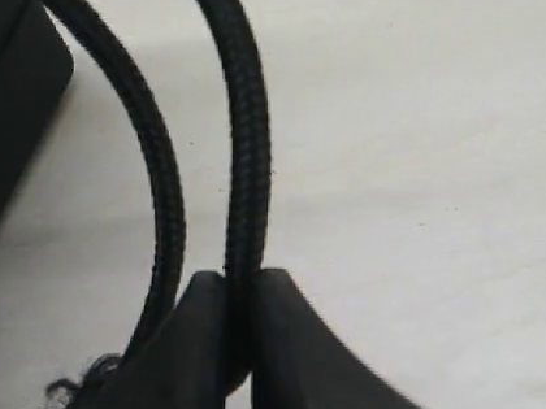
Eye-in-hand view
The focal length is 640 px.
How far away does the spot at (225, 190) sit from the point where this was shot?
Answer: Roughly 26.5 centimetres
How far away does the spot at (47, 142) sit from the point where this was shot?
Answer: Roughly 29.0 centimetres
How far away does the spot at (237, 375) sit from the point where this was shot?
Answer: Roughly 11.9 centimetres
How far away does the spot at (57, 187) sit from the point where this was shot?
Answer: Roughly 28.0 centimetres
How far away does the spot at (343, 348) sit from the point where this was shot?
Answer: Roughly 9.0 centimetres
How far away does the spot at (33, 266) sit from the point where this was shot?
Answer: Roughly 26.7 centimetres
